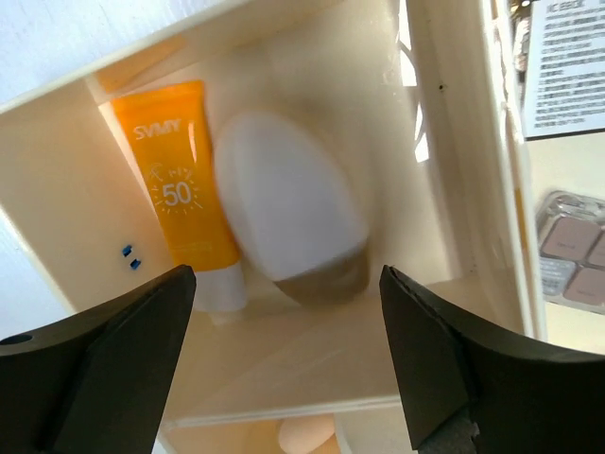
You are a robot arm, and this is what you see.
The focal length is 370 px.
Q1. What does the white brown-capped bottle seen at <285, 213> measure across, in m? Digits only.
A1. 0.064

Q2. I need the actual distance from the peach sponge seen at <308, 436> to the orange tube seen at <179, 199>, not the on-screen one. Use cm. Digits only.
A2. 14.7

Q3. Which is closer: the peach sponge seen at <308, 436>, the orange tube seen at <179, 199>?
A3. orange tube

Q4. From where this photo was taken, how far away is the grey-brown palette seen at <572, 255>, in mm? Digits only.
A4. 169

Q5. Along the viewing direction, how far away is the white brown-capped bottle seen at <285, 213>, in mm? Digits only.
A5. 193

